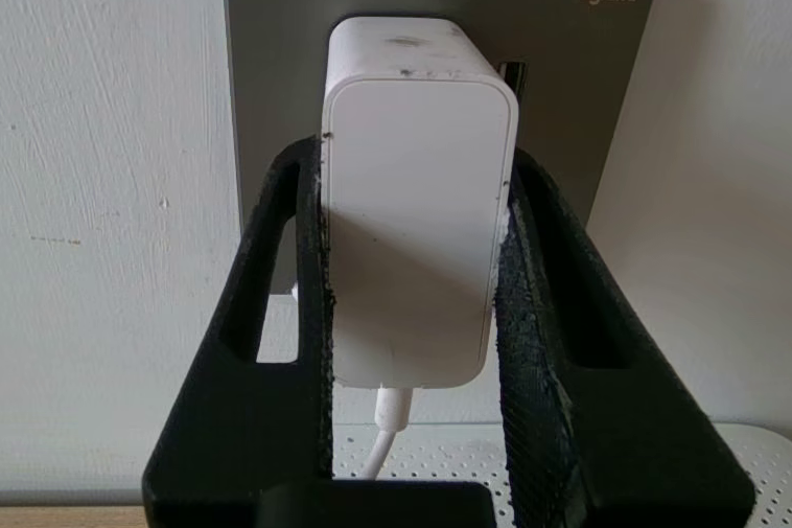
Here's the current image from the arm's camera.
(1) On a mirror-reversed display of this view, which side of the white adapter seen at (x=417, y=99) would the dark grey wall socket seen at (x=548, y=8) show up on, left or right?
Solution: left
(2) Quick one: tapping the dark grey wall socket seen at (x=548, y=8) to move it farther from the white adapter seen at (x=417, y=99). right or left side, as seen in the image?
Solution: left
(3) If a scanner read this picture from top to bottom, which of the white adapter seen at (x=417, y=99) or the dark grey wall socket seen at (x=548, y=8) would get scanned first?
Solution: the dark grey wall socket
